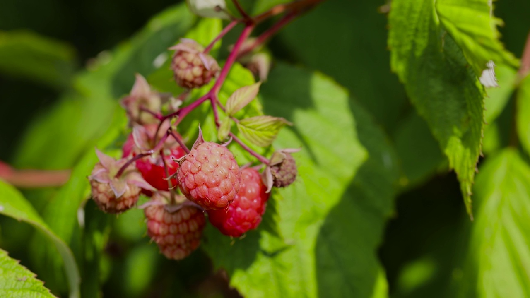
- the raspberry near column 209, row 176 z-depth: 184 mm.
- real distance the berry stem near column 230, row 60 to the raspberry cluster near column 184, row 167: 44 mm.
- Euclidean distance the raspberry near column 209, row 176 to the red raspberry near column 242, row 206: 22 mm.
